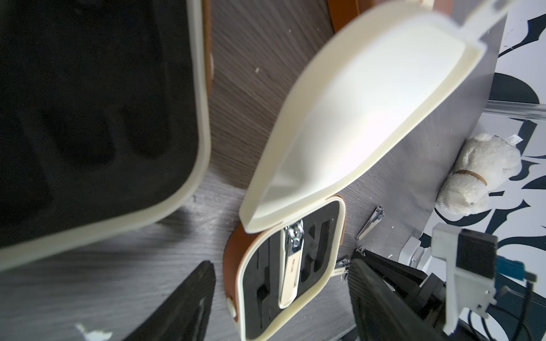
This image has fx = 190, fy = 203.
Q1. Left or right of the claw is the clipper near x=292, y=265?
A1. right

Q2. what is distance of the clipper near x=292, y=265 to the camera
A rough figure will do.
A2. 6 in

